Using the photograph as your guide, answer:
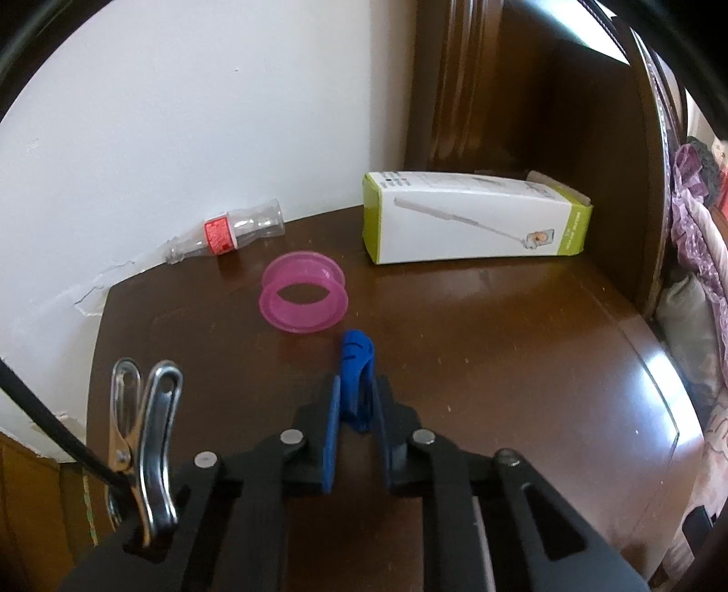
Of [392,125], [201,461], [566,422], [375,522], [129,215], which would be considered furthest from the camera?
[392,125]

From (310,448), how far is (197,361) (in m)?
0.10

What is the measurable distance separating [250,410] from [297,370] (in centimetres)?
3.2

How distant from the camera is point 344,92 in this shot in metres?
0.16

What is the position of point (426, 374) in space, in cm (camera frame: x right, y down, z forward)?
(3.8, 3.3, 13.8)

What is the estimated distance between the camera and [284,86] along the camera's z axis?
0.465 feet

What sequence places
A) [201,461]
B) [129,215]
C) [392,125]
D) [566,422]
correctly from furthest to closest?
1. [392,125]
2. [129,215]
3. [566,422]
4. [201,461]

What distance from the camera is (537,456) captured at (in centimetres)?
10.4

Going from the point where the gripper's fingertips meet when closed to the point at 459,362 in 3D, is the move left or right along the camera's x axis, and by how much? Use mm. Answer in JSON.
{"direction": "right", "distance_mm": 58}

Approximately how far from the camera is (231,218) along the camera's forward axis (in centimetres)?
18.9

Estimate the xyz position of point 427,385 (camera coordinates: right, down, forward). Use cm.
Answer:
(3.7, 3.8, 13.4)

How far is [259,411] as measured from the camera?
0.407ft

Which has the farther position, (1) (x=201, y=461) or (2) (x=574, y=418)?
(2) (x=574, y=418)

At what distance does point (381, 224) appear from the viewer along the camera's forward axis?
161 millimetres

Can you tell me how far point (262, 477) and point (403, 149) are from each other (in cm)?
24.4

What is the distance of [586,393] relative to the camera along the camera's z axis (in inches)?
4.81

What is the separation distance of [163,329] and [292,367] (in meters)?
0.10

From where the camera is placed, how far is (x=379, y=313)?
6.43 inches

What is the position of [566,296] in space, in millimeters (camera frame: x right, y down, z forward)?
(170, -11, 175)

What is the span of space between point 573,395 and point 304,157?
24.9 cm

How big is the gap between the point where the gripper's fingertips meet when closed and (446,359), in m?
0.05

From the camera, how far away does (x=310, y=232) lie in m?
0.21

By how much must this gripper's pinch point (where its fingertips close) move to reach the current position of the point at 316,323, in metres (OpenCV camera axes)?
(-0.019, -0.028, 0.017)

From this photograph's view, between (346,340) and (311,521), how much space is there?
0.09 metres

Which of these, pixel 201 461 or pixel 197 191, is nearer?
pixel 201 461

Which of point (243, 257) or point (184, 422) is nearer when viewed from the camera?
point (184, 422)

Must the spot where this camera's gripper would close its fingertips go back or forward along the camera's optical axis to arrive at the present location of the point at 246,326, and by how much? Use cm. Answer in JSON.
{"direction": "forward", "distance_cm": 2.6}
